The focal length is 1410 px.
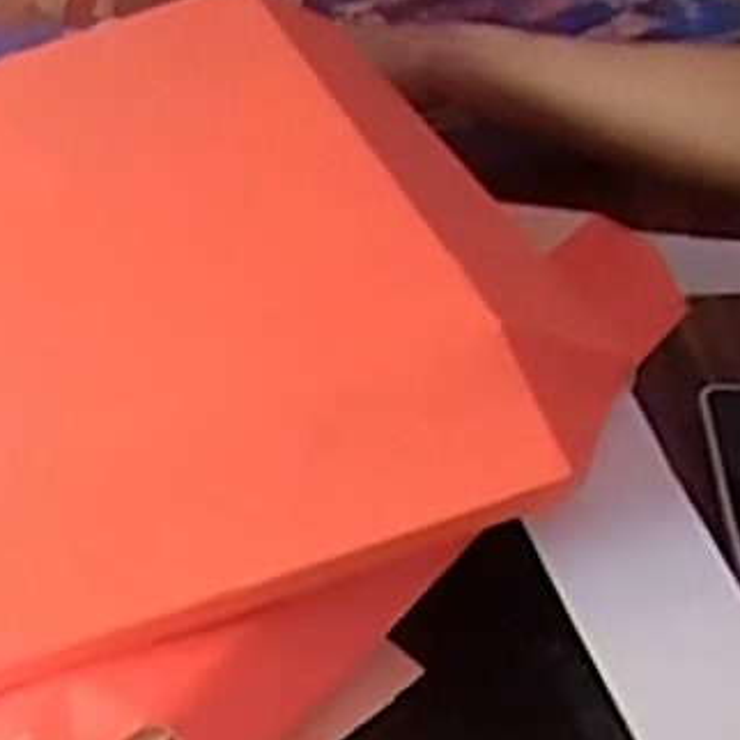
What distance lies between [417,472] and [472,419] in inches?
1.15

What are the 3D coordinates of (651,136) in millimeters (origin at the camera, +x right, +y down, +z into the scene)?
(153, -127, 783)

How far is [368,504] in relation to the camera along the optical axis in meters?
0.493

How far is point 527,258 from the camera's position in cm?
55.6

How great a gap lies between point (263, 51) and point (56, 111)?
110mm

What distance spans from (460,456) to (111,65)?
310 millimetres

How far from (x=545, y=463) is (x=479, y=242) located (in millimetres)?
131

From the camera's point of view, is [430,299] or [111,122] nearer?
[430,299]

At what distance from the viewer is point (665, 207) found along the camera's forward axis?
875 mm

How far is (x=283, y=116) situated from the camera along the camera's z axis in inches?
23.32

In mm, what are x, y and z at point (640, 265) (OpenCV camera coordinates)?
(122, -48, 651)

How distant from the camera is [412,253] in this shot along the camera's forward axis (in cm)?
48.6

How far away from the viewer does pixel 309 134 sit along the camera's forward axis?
22.39 inches

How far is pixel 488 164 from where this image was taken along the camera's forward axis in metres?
0.872

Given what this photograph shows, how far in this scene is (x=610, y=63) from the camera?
27.78 inches

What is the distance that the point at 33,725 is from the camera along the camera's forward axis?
0.408 metres

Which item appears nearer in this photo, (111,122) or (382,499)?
(382,499)

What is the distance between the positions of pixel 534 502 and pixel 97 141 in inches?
12.33

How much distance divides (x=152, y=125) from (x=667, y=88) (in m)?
0.260

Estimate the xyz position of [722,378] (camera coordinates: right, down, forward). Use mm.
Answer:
(200, 5, 820)

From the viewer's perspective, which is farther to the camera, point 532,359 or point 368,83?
point 368,83
